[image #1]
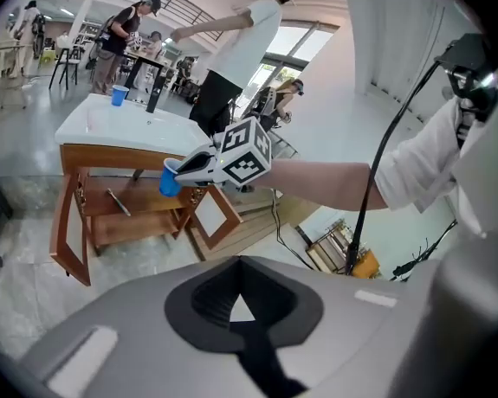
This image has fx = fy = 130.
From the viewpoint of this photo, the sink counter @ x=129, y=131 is 28 cm away.
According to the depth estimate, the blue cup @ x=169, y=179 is 26 cm from the camera.
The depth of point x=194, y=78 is 334 cm.
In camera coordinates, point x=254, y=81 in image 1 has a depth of 294 cm.
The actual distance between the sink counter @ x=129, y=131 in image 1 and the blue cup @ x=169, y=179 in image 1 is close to 25 cm.
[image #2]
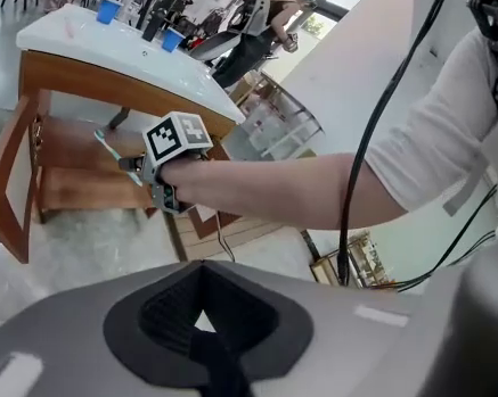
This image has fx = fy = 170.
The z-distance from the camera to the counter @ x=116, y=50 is 20 cm.
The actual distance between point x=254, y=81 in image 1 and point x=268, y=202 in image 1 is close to 355 cm.
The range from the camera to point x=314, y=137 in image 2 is 224 cm.
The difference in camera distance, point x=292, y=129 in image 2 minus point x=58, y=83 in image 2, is 183 cm.
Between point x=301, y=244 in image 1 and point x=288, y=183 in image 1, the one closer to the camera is point x=288, y=183 in image 1.
